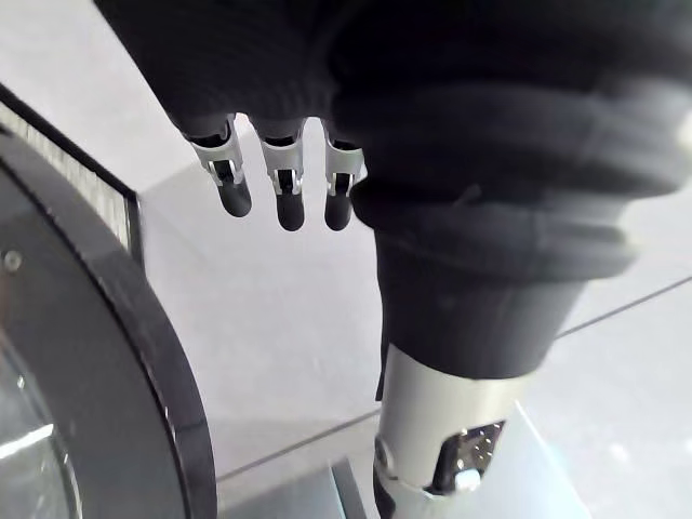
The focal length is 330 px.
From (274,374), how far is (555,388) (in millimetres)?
625

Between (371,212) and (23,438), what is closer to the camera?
(371,212)

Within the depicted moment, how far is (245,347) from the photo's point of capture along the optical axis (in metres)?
0.879

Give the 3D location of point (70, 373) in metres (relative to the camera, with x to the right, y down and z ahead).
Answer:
(-0.086, 0.031, 0.099)

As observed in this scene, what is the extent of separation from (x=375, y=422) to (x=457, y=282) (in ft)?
2.372

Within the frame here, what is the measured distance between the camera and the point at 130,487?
10.4cm

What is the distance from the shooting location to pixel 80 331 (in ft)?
0.312

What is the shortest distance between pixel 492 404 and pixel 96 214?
5.06 inches

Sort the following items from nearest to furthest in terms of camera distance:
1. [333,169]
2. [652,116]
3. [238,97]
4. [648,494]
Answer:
[652,116]
[238,97]
[333,169]
[648,494]

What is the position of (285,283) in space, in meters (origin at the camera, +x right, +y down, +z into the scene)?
(-0.192, 0.038, 0.923)

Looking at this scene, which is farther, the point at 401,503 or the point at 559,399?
the point at 559,399

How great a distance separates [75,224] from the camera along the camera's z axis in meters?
0.094

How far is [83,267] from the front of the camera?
0.091 metres

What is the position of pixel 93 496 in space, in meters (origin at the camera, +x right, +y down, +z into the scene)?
(-0.085, 0.074, 0.105)

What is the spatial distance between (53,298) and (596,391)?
78.7 centimetres

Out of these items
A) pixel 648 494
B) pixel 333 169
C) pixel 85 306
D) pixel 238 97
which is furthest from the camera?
pixel 648 494

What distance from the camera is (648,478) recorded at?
1.789 ft

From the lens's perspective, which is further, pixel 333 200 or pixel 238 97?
pixel 333 200

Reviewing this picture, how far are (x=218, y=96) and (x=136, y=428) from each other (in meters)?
0.099

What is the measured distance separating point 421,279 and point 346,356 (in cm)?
74.8

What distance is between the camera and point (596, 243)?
0.178 ft

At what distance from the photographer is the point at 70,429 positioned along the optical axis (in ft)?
0.340

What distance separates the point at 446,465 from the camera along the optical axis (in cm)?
8.6
